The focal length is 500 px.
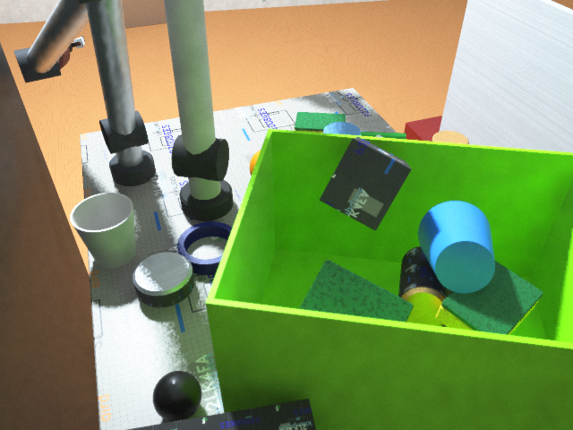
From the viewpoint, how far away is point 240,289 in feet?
1.84

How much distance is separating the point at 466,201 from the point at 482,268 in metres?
0.21

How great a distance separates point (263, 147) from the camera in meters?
0.64

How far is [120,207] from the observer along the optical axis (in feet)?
2.59

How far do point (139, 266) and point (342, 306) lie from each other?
13.88 inches

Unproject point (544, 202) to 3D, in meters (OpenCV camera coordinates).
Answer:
(0.343, -0.016, 0.670)

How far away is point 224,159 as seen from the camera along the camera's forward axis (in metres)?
0.83

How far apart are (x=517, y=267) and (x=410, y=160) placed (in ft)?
0.82

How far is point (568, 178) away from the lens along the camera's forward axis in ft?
2.10

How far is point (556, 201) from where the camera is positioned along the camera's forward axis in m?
0.67

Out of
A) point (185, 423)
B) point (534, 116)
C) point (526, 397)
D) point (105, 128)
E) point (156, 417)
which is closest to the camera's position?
point (526, 397)

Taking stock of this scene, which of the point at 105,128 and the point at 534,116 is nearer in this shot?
the point at 105,128

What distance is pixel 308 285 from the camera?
74.8 cm

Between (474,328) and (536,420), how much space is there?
0.11 meters

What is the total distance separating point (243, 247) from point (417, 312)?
199mm

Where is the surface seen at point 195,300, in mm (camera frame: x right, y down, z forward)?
(-132, 124, 731)

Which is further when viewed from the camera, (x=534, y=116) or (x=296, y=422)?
(x=534, y=116)

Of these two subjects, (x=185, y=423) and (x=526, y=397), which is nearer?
(x=526, y=397)

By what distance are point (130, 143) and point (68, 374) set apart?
1.360ft

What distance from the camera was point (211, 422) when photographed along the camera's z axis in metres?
0.49

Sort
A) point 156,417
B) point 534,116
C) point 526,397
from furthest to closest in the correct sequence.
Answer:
point 534,116
point 156,417
point 526,397

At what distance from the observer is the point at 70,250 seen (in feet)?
3.79

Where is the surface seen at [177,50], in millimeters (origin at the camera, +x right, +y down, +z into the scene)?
(-150, -227, 697)
